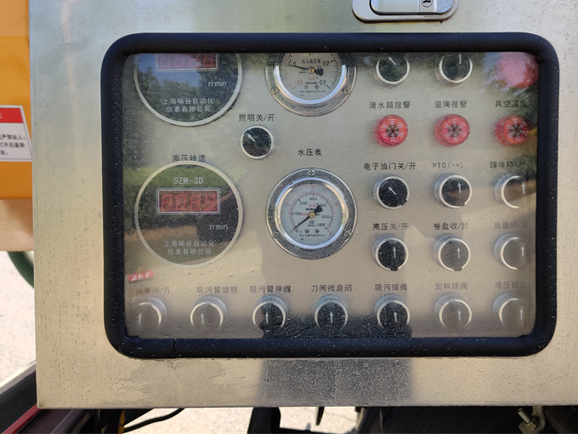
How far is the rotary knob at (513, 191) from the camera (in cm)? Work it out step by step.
Edges: (512, 174), (512, 208)
Real span ≈ 3.0 cm
Span in the image = 208 − 174 = 34 px
Focal length ≈ 530 px
Depth = focal length × real span ÷ span in the image = 530 × 3.0 ÷ 34 = 46.8 cm
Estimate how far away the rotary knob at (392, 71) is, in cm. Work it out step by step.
Edges: (375, 69), (409, 69)
Real span ≈ 3.1 cm
Span in the image = 409 − 375 = 34 px
Depth = focal length × real span ÷ span in the image = 530 × 3.1 ÷ 34 = 48.3 cm
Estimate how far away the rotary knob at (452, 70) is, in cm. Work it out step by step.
Edges: (436, 68), (472, 68)
Real span ≈ 3.2 cm
Span in the image = 472 − 436 = 36 px
Depth = focal length × real span ÷ span in the image = 530 × 3.2 ÷ 36 = 47.1 cm
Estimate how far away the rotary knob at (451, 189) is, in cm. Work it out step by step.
Edges: (435, 191), (471, 191)
Real span ≈ 3.3 cm
Span in the image = 471 − 435 = 36 px
Depth = focal length × real span ÷ span in the image = 530 × 3.3 ÷ 36 = 48.6 cm
